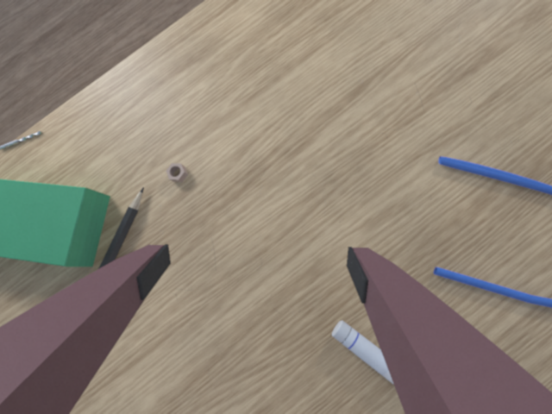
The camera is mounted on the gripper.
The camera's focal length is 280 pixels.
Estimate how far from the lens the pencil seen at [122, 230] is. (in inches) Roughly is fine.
Close to 10 inches.

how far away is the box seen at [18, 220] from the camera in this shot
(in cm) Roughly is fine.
Maybe 25 centimetres.

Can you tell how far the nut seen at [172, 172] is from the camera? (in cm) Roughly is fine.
The nut seen at [172, 172] sits about 28 centimetres away.

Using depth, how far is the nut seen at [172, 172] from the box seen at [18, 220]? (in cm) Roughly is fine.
About 14 centimetres.

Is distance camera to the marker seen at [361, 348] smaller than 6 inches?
no

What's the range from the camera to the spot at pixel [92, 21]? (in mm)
The camera is 1513 millimetres from the spot at pixel [92, 21].

